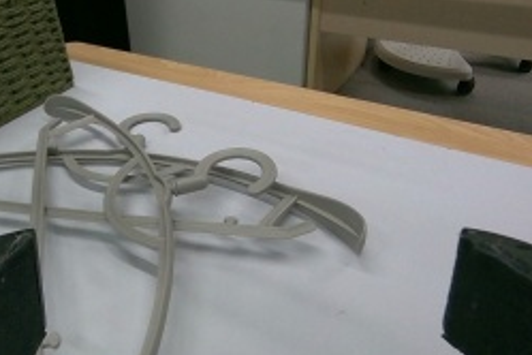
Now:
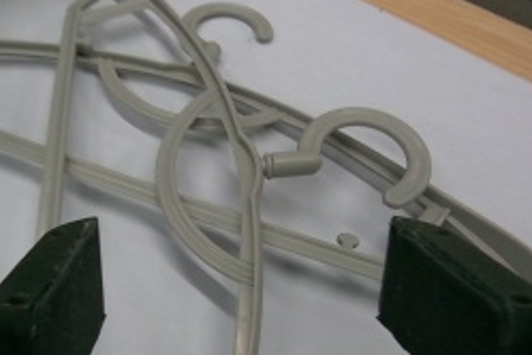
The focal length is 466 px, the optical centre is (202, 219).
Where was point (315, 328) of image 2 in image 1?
[217, 276]
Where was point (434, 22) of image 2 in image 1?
[294, 104]
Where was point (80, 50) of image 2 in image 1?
[49, 151]
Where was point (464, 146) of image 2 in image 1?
[312, 166]
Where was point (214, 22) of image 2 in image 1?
[141, 125]
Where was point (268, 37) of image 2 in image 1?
[177, 128]
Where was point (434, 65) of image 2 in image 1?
[290, 125]
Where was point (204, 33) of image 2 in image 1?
[134, 131]
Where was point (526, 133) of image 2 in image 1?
[353, 152]
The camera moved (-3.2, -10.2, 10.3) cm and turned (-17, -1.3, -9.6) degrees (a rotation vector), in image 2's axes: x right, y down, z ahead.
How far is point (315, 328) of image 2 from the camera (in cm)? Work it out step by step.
Same point in image 1: (217, 276)
Lens distortion: small
Corrected for the turn = (217, 276) rotated by (17, 1.3, 9.6) degrees = (230, 140)
Disparity in y = 140 - 328 = -188 px
Pixels from centre = 140 - 219 = -79 px
Depth = (focal length · move down - pixels from centre · move ahead) / disparity = (466 · (-10.2) - (-79) · 10.3) / (-188) = (-4753.2 - (-813.7)) / (-188) = -3939.5 / (-188) = 21.0 cm
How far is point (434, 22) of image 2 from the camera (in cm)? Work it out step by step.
Same point in image 1: (294, 104)
Lens distortion: small
Corrected for the turn = (294, 104) rotated by (17, 1.3, 9.6) degrees = (350, -38)
Disparity in x = 350 - 434 = -84 px
Pixels from centre = 350 - 202 = 148 px
Depth = (focal length · move right - pixels from centre · move ahead) / disparity = (466 · (-3.2) - 148 · 10.3) / (-84) = (-1491.2 - 1524.4) / (-84) = -3015.6 / (-84) = 35.9 cm
